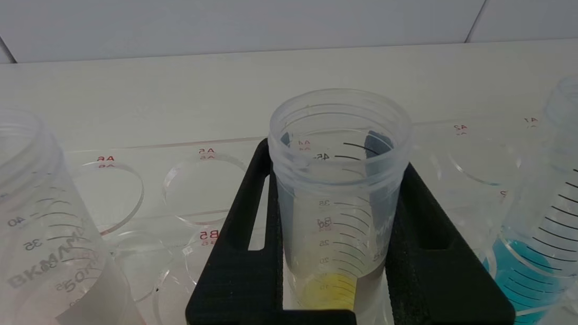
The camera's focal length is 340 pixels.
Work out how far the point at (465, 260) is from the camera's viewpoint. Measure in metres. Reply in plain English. The camera is separated from the point at (465, 260) by 0.075 metres.
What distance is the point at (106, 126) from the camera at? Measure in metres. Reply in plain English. The camera sees the point at (106, 126) at a depth of 0.270 metres.
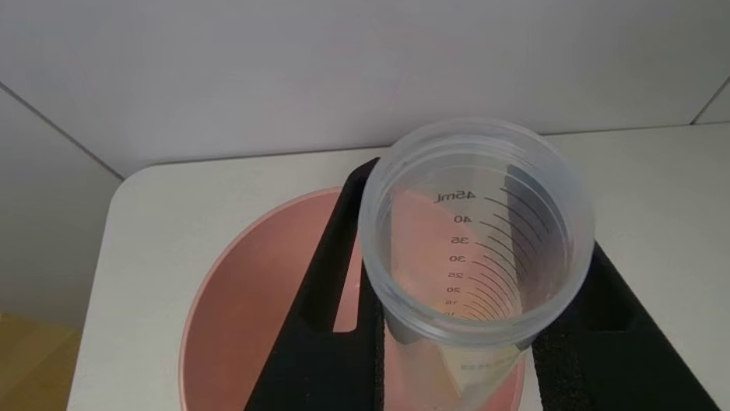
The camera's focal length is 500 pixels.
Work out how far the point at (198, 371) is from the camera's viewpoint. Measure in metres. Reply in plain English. The camera is separated from the point at (198, 371) by 0.230 metres.
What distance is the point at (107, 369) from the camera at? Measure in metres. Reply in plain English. The camera sees the point at (107, 369) at a depth of 0.311 metres.
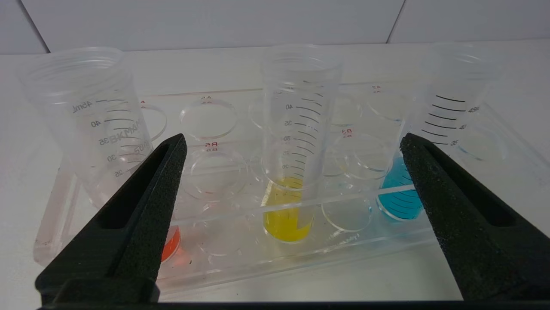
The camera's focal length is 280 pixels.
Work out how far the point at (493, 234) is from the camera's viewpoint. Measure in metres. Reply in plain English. The camera is separated from the point at (493, 234) by 0.071 metres.
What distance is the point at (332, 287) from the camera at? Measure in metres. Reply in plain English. The camera sees the point at (332, 287) at a depth of 0.172 metres.
